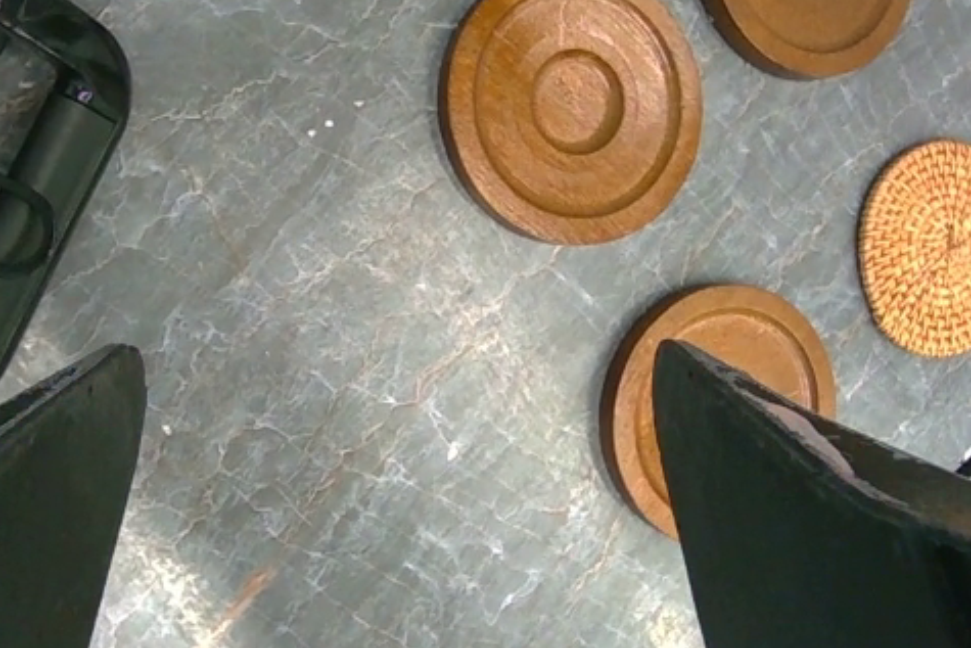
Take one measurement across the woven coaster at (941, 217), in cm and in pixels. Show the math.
Actual span ≈ 9.9 cm
Opposite edges: (942, 142), (942, 356)
Span in the image = 356 − 142 = 214 px
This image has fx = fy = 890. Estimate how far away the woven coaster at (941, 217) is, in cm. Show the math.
Distance = focal length × actual span / span in the image = 890 × 9.9 / 214 = 41.2 cm
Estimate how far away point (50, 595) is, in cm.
10.8
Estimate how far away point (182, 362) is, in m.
0.308
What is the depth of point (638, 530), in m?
0.365
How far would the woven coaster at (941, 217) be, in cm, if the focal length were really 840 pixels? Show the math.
Distance = focal length × actual span / span in the image = 840 × 9.9 / 214 = 38.9 cm
